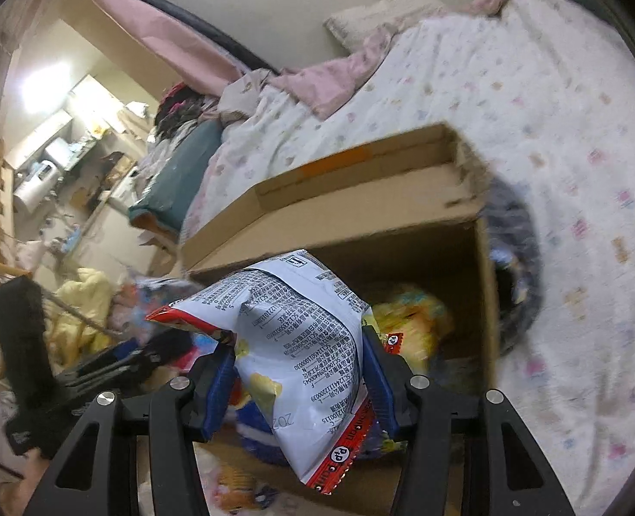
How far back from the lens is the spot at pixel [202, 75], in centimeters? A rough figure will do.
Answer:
74 cm
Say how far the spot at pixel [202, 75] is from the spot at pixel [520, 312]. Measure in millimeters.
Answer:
1084 mm
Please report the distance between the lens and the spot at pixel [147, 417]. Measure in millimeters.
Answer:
58 mm
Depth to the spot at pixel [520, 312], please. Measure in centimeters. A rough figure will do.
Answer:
15 cm
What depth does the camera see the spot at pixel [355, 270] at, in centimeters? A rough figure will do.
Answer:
23 cm
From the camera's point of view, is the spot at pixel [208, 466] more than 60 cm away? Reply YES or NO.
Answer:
NO
